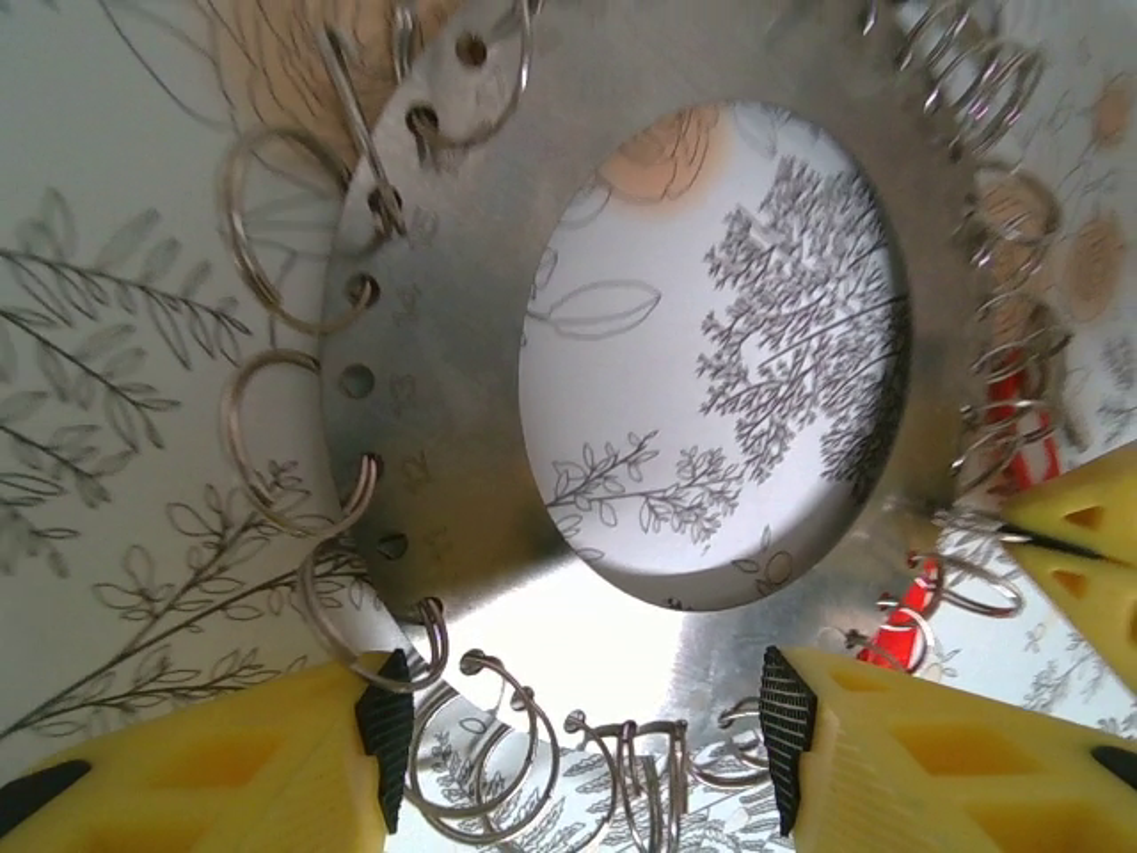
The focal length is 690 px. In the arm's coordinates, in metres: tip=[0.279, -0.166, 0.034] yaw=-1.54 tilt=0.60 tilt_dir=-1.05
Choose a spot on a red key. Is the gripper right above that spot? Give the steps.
Red key: at (1020, 468)
Where the gripper would land: (520, 622)
Error right in the image ≈ 0.144 m
Error up in the image ≈ 0.006 m
Image right, in the arm's axes = (cos(yaw), sin(yaw)) = (cos(-1.54), sin(-1.54)) = (0.031, -1.000)
Image up, in the arm's axes = (-sin(yaw), cos(yaw)) = (1.000, 0.031)
Move = error right × image right + error up × image up = 0.144 × (0.031, -1.000) + 0.006 × (1.000, 0.031) = (0.010, -0.144) m
Target = tip + move = (0.279, -0.166) + (0.010, -0.144) = (0.289, -0.310) m
Length of the move = √(0.010² + (-0.144)²) = 0.144 m
Lined up (within 0.02 m)? 0.144 ≥ 0.02, so no
